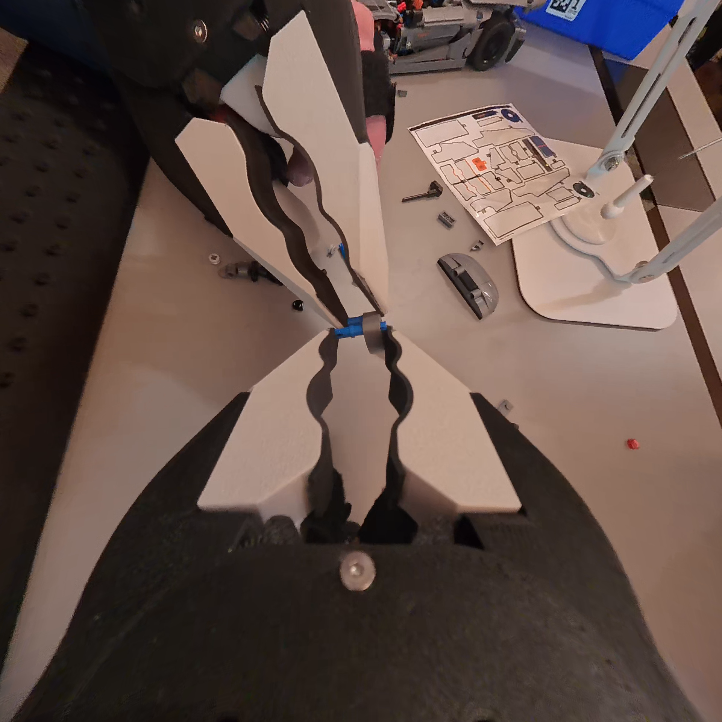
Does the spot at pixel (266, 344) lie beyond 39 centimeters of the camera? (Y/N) N
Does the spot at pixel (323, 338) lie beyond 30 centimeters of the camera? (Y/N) N
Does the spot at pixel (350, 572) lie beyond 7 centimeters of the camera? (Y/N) N
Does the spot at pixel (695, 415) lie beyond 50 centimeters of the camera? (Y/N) N
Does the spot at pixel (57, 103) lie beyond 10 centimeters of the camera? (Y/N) Y
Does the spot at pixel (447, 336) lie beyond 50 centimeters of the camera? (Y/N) N
